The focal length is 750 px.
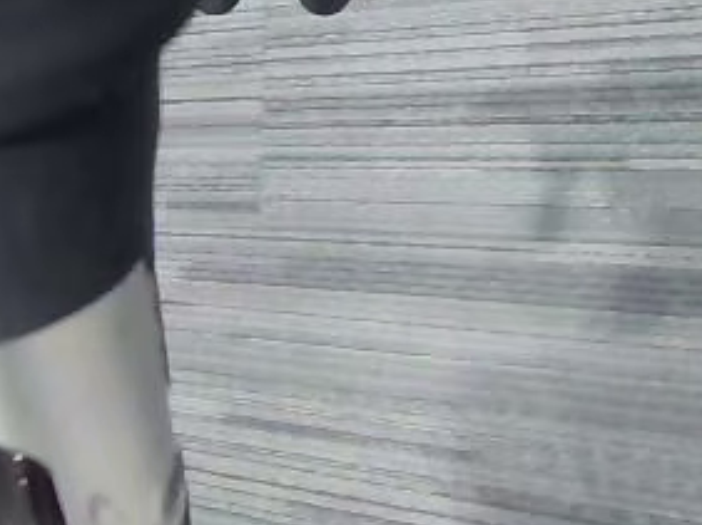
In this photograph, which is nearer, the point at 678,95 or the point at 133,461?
the point at 133,461

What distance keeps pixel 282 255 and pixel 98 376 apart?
546mm

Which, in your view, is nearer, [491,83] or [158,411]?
[158,411]

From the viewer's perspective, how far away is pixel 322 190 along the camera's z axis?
598mm

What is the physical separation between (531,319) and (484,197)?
9.1cm

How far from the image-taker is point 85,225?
55mm

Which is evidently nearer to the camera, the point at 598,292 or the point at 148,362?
the point at 148,362

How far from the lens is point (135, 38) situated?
0.163 feet

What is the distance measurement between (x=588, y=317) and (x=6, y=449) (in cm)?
51.8

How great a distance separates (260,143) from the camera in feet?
2.010

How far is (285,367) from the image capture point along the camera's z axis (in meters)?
0.613

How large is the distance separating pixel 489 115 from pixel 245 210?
20.6 cm

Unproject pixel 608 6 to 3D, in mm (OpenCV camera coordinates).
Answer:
(175, -178, 535)

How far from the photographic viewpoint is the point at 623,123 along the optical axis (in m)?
0.536

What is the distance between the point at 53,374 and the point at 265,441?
1.894 feet

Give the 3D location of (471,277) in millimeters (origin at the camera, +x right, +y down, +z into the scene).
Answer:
(85, 9, 568)

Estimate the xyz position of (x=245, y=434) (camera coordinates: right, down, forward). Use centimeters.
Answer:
(-8.8, 13.9, 62.7)

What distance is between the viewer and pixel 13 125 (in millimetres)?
46

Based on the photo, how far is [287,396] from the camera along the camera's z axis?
613mm

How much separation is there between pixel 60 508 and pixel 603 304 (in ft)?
1.675

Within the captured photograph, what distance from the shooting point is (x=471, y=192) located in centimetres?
56.5
